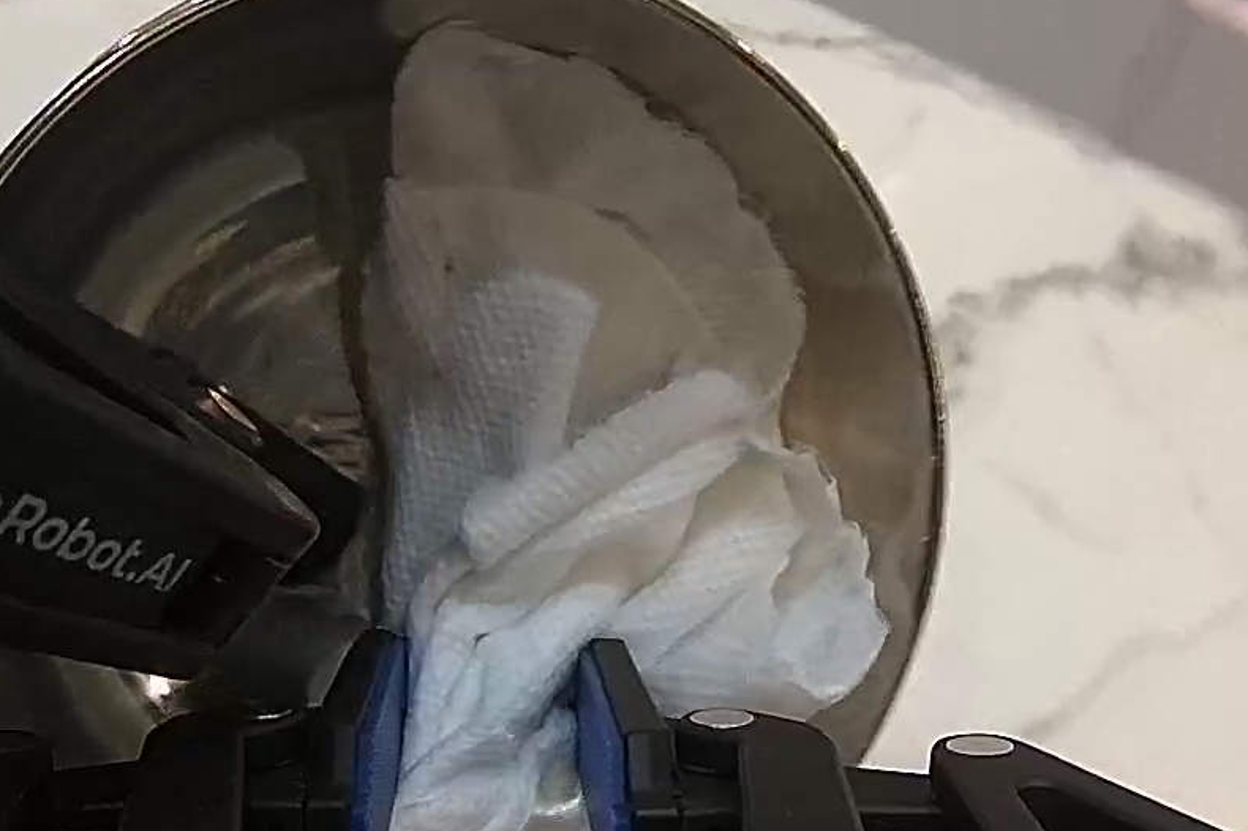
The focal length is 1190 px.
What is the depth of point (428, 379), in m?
0.133
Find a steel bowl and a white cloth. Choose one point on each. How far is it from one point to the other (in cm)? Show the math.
Steel bowl: at (190, 191), depth: about 12.2 cm
White cloth: at (577, 299), depth: about 13.0 cm
Gap across the image: about 4.3 cm
Depth gap = 13.0 - 12.2 = 0.8 cm
Total distance = sqrt(gap across the image^2 + depth gap^2) = sqrt(4.3^2 + 0.8^2) = 4.4 cm
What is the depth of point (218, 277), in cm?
12.9
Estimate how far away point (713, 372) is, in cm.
13.5
